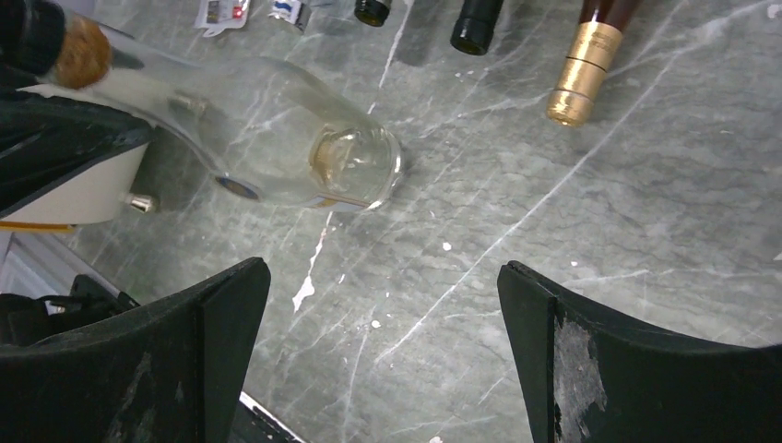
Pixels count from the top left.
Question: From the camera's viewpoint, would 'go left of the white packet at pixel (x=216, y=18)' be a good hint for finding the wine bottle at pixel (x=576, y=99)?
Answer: no

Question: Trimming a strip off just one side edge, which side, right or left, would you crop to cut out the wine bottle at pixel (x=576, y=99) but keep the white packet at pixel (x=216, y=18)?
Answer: right

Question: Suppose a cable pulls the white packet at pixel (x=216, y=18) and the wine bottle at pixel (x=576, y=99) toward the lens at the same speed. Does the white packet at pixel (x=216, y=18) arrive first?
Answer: no

